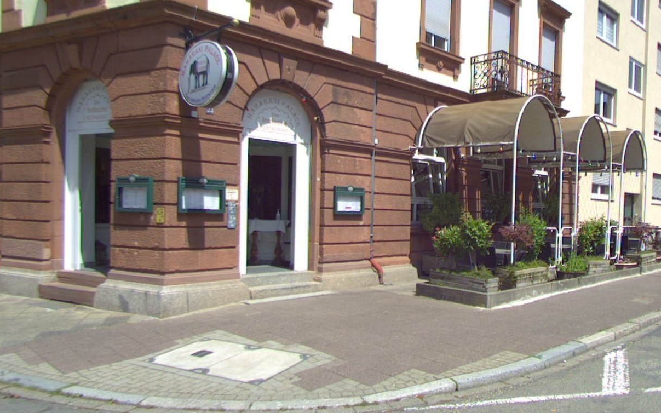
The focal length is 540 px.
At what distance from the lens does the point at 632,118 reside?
20509 mm

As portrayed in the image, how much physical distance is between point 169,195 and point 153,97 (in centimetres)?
134

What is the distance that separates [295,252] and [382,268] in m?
1.84

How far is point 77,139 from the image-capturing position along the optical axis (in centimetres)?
968

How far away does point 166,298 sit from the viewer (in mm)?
7811

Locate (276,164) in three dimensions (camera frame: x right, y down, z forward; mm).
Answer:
(-1063, -828, 11236)

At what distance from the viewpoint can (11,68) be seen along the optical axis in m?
10.00

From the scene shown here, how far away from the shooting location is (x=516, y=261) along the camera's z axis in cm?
952

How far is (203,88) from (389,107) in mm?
4625

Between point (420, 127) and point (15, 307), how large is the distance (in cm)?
867

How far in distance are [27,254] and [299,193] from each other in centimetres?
458

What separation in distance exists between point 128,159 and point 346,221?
3.80 m

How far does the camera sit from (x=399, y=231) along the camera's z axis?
1129cm

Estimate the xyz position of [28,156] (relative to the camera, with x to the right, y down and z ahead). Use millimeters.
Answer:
(-4973, -786, 9716)

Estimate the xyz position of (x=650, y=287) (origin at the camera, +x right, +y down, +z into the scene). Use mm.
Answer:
(6397, 1550, 10214)

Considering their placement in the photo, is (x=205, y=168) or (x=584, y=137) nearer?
(x=205, y=168)

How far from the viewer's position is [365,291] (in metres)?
9.51

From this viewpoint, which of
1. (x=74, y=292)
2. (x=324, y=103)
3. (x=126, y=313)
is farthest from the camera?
(x=324, y=103)

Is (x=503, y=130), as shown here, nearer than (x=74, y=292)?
No

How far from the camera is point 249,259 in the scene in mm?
10862

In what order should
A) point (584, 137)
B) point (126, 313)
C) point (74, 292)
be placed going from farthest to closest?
1. point (584, 137)
2. point (74, 292)
3. point (126, 313)

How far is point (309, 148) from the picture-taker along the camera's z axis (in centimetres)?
995

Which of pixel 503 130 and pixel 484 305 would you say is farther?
pixel 503 130
